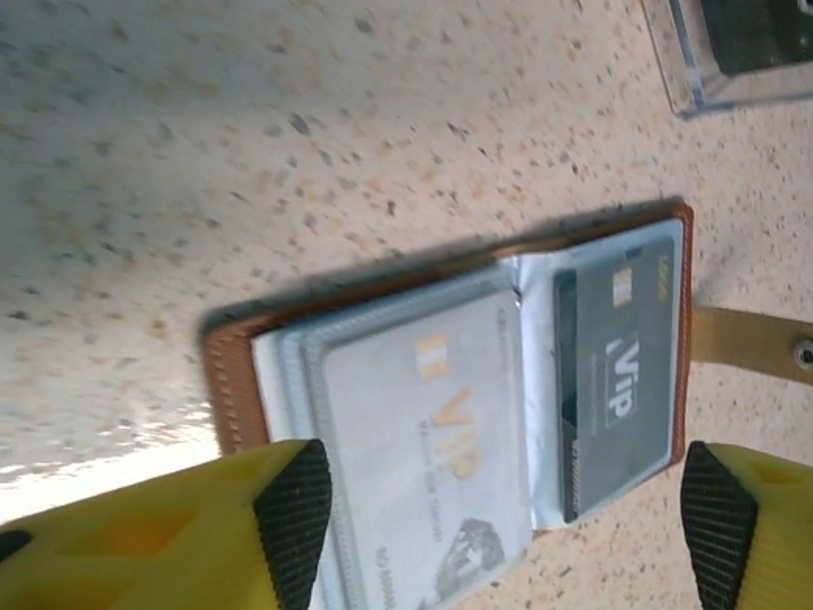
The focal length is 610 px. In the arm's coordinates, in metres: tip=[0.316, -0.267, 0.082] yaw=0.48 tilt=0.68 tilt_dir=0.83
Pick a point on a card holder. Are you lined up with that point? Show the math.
Card holder: pixel (232, 383)
Spot straight below the gripper: (352, 350)
Offset right in the picture ≈ -0.025 m
Offset up in the picture ≈ -0.004 m
Picture right, in the arm's axes = (cos(yaw), sin(yaw)) = (cos(0.48), sin(0.48)) = (0.887, 0.462)
Picture up, in the arm's axes = (-sin(yaw), cos(yaw)) = (-0.462, 0.887)
Move = offset right × picture right + offset up × picture up = -0.025 × (0.887, 0.462) + (-0.004) × (-0.462, 0.887) = (-0.020, -0.015) m
Target = tip + move = (0.316, -0.267) + (-0.020, -0.015) = (0.296, -0.282) m
Distance to move = √((-0.020)² + (-0.015)²) = 0.025 m
Lined up (within 0.02 m)? 0.025 ≥ 0.02, so no
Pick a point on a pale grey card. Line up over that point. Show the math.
Pale grey card: pixel (411, 446)
Spot straight below the gripper: (352, 350)
Offset right in the picture ≈ 0.014 m
Offset up in the picture ≈ -0.030 m
Picture right, in the arm's axes = (cos(yaw), sin(yaw)) = (cos(0.48), sin(0.48)) = (0.887, 0.462)
Picture up, in the arm's axes = (-sin(yaw), cos(yaw)) = (-0.462, 0.887)
Move = offset right × picture right + offset up × picture up = 0.014 × (0.887, 0.462) + (-0.030) × (-0.462, 0.887) = (0.026, -0.020) m
Target = tip + move = (0.316, -0.267) + (0.026, -0.020) = (0.342, -0.287) m
Distance to move = √(0.026² + (-0.020)²) = 0.033 m
Already lined up (within 0.02 m)? 0.033 ≥ 0.02, so no
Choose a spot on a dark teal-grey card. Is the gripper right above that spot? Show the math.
Dark teal-grey card: pixel (615, 383)
Spot straight below the gripper: (352, 350)
Offset right in the picture ≈ 0.088 m
Offset up in the picture ≈ -0.035 m
Picture right, in the arm's axes = (cos(yaw), sin(yaw)) = (cos(0.48), sin(0.48)) = (0.887, 0.462)
Picture up, in the arm's axes = (-sin(yaw), cos(yaw)) = (-0.462, 0.887)
Move = offset right × picture right + offset up × picture up = 0.088 × (0.887, 0.462) + (-0.035) × (-0.462, 0.887) = (0.094, 0.010) m
Target = tip + move = (0.316, -0.267) + (0.094, 0.010) = (0.410, -0.257) m
Distance to move = √(0.094² + 0.010²) = 0.095 m
Lined up (within 0.02 m)? 0.095 ≥ 0.02, so no
